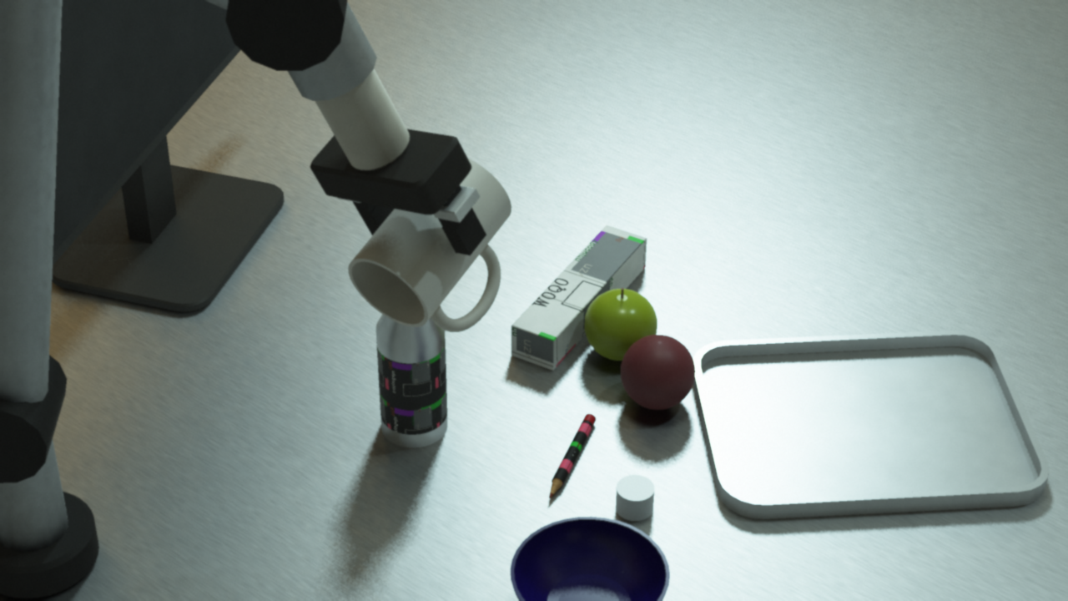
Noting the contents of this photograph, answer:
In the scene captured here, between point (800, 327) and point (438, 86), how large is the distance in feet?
1.860

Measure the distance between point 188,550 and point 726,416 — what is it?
0.484m

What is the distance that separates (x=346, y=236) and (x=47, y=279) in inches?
22.49

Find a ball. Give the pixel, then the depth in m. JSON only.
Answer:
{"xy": [657, 371], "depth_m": 1.679}

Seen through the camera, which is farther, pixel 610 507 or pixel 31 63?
pixel 610 507

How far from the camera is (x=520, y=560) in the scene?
152.3 cm

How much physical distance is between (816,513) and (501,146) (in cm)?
63.3

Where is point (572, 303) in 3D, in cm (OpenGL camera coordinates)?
(3.6, -0.3, -178.8)

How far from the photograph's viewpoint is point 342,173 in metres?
1.326

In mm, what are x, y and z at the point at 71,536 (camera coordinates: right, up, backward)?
(-370, -189, -1541)

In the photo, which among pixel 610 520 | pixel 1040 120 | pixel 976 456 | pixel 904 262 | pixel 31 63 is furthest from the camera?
pixel 1040 120

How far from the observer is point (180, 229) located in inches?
75.79

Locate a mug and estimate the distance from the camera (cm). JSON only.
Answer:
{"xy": [430, 260], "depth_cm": 133.8}

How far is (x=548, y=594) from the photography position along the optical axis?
5.034ft

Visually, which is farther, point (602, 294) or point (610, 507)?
point (602, 294)

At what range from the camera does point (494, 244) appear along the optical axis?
1923 mm

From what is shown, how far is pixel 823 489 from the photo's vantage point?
163.6 centimetres

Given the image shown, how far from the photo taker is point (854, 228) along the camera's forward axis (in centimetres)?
195.0

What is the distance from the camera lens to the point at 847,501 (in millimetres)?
1606
